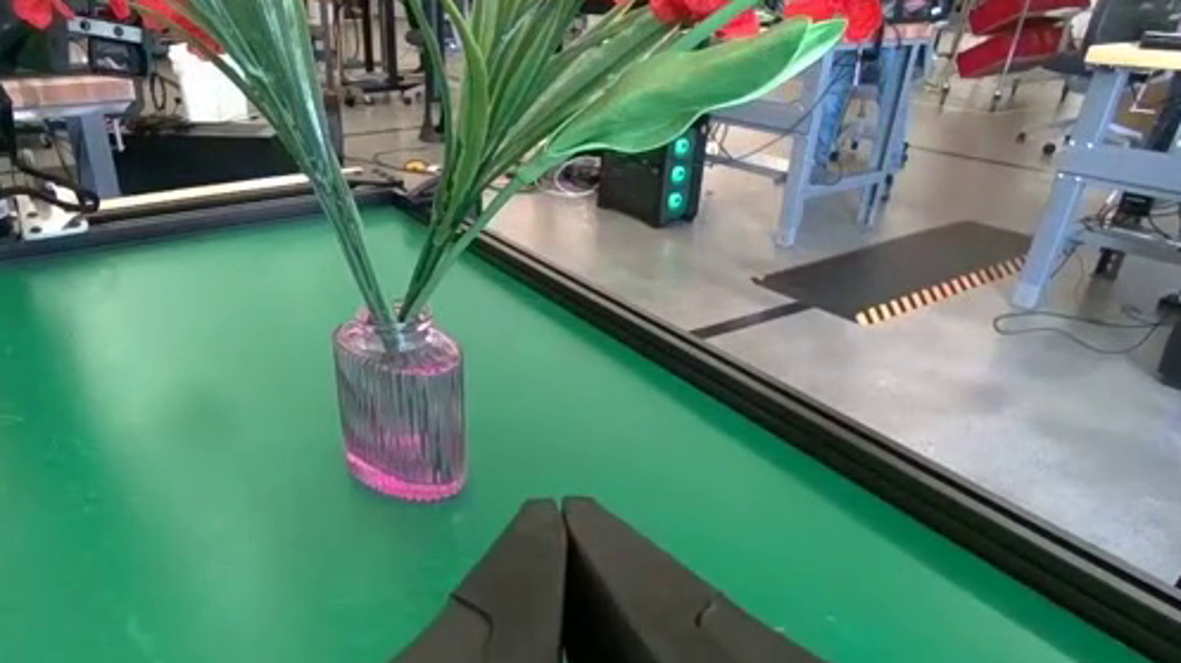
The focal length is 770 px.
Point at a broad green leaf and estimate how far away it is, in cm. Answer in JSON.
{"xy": [678, 84], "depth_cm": 22.6}
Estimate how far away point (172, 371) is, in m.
0.459
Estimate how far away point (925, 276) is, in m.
2.859
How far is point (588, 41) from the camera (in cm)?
26.0
